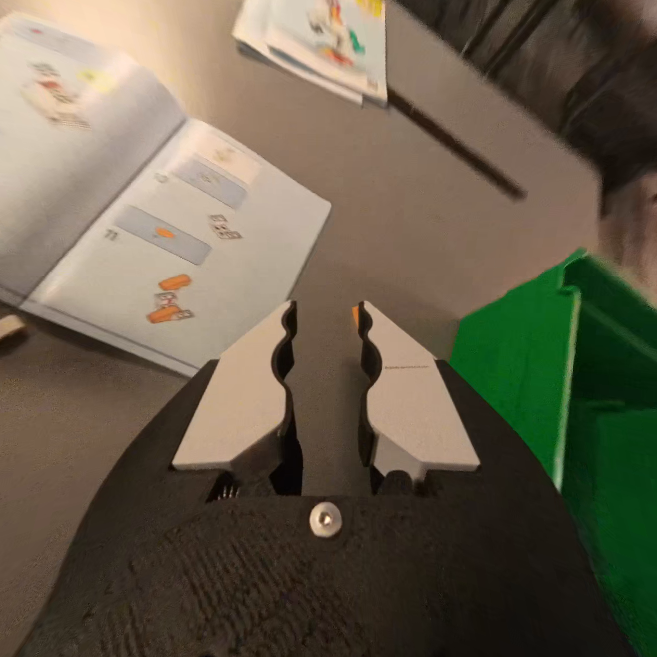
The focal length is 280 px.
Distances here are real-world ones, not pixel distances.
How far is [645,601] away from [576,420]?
12.9 centimetres

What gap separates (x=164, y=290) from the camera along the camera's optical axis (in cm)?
17.3

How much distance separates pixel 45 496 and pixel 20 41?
0.830 ft

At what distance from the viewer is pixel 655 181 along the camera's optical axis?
2.48 metres

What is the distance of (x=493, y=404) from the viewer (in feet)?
0.54

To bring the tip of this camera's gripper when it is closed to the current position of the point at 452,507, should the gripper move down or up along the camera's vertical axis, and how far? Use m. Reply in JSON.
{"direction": "down", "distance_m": 0.049}

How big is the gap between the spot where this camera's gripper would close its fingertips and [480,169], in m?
0.30

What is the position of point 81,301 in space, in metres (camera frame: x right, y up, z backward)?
(-0.140, 0.015, -0.157)

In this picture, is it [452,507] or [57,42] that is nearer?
[452,507]

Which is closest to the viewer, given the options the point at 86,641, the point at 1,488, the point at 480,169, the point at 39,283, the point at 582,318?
the point at 86,641

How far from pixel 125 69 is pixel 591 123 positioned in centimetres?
202.8

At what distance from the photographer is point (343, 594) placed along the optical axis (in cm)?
4.2

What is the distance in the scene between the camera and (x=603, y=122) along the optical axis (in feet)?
4.38

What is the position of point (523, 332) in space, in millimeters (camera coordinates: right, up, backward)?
(121, -2, -172)

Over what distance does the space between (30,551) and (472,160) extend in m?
0.47

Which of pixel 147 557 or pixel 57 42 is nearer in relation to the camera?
pixel 147 557

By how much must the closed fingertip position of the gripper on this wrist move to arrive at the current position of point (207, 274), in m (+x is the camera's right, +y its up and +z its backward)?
(-0.081, 0.023, -0.032)

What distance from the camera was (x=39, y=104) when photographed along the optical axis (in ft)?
0.51

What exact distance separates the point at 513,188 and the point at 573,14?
463.9 cm

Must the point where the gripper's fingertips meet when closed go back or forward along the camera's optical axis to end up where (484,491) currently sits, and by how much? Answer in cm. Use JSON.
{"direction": "back", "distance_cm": 9.5}

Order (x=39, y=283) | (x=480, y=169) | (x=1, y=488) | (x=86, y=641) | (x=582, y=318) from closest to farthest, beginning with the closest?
1. (x=86, y=641)
2. (x=1, y=488)
3. (x=39, y=283)
4. (x=582, y=318)
5. (x=480, y=169)

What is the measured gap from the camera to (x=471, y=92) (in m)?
0.36

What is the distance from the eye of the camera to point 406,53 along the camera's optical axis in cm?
33.3

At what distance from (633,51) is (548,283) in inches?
73.91

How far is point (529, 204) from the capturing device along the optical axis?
340 mm

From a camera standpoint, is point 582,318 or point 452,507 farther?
point 582,318

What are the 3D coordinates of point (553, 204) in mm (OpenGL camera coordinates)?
(292, 162, -358)
